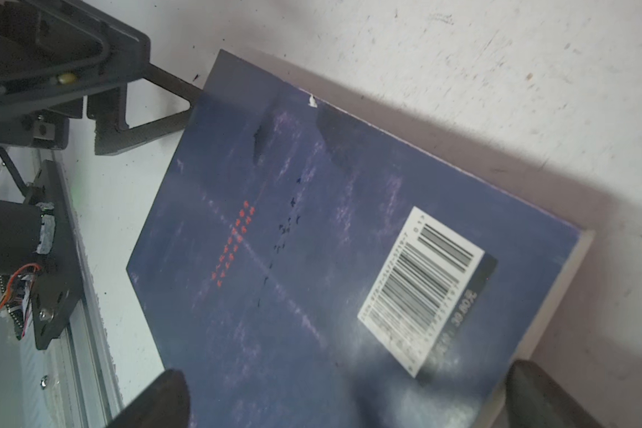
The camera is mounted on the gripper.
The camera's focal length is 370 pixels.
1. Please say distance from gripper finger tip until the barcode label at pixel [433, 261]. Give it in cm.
4.6 cm.
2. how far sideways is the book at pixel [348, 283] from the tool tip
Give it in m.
Right by 0.011 m.
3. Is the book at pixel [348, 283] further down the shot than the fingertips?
No.
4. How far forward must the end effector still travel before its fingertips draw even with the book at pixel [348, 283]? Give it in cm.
3.4 cm.
